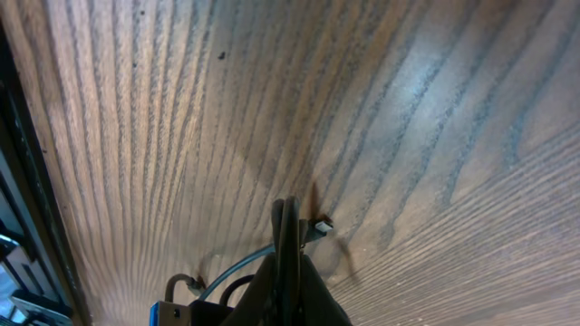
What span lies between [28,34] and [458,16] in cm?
16.2

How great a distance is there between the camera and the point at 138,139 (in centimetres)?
15.0

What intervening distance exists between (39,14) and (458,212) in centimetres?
19.4

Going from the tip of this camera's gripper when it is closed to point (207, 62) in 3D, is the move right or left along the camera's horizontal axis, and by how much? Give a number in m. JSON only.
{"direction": "left", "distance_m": 0.031}

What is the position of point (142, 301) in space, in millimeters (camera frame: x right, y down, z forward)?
(-165, 153, 325)

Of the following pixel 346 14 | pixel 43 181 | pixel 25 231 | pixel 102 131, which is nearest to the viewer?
pixel 346 14

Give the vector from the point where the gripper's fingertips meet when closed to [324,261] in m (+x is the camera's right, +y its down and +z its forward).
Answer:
(0.022, 0.028, 0.091)

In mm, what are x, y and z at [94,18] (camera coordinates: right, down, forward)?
(-74, -55, 110)

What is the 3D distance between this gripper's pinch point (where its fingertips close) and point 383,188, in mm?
63

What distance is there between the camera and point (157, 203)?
0.185m

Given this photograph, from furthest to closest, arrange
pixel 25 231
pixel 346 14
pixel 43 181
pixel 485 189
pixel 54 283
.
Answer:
1. pixel 54 283
2. pixel 25 231
3. pixel 43 181
4. pixel 485 189
5. pixel 346 14

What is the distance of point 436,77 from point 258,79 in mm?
62

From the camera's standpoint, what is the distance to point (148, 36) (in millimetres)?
110

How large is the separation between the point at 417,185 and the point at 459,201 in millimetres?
21

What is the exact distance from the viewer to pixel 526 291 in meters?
0.161

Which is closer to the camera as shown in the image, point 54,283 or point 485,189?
point 485,189

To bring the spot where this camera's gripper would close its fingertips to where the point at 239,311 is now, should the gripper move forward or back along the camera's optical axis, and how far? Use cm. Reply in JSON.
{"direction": "back", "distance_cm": 3.7}

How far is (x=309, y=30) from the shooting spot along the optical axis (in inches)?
3.77

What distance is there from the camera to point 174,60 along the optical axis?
115 millimetres

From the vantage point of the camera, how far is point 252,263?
0.685 ft

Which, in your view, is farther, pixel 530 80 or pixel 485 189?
pixel 485 189

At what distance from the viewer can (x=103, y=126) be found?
0.149 metres

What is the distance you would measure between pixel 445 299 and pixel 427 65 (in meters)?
0.158

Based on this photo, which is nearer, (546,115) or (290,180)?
(546,115)

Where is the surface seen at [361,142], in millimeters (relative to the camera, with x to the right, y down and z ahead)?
(29, -9, 121)

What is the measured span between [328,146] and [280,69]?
0.038m

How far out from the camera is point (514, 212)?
0.417ft
